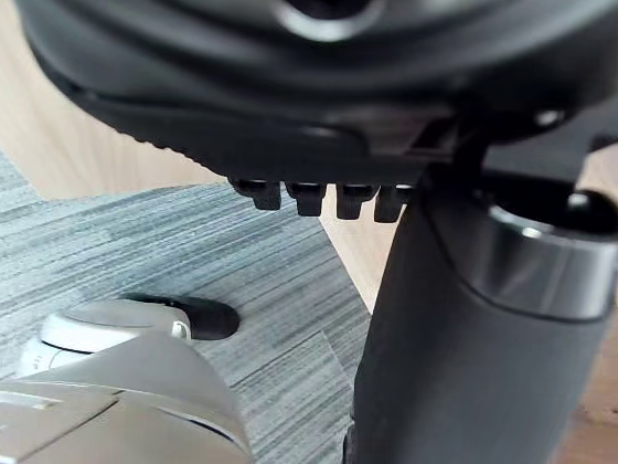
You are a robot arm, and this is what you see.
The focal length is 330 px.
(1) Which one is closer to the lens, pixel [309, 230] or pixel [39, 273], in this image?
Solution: Pixel [39, 273].
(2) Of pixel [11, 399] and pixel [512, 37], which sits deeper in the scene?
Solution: Pixel [11, 399].
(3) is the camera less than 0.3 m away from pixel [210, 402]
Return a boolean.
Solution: True
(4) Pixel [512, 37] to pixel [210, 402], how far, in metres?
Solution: About 0.201 m.
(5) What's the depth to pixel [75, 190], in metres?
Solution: About 0.511 m.
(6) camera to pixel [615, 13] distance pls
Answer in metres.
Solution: About 0.033 m.
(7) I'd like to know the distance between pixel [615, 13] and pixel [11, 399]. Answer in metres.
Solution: About 0.223 m.
